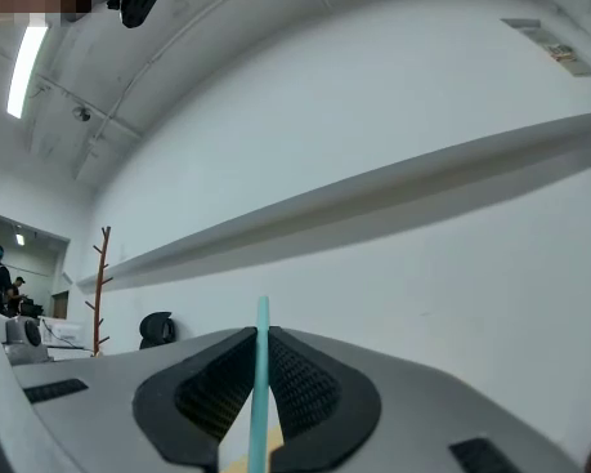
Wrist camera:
- Point (380, 110) is how far from the camera in m? Round it.
- approx. 0.60 m
- Compute the depth of point (223, 161) in camera coordinates. I need it in m. Round it.
- approx. 0.85 m
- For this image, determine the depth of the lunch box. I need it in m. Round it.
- I can't spot any lunch box.
